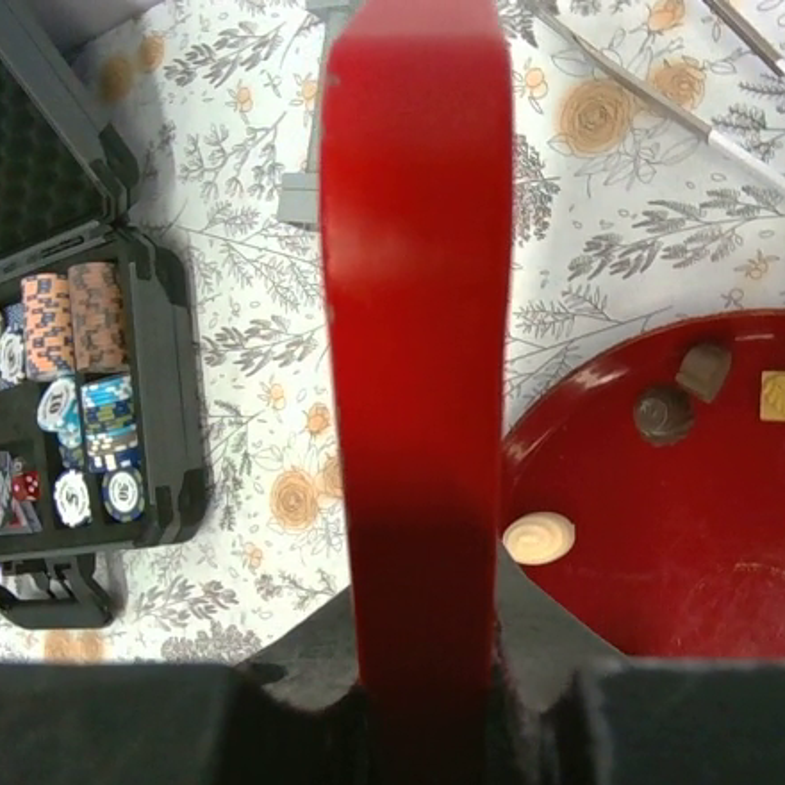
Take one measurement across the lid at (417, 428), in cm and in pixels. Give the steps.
Physical size: about 1.3 cm
Edges: (338, 428), (500, 428)
Size in pixels = 500 - 338 = 162 px
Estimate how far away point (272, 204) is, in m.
0.506
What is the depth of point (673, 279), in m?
0.382
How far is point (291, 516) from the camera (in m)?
0.499
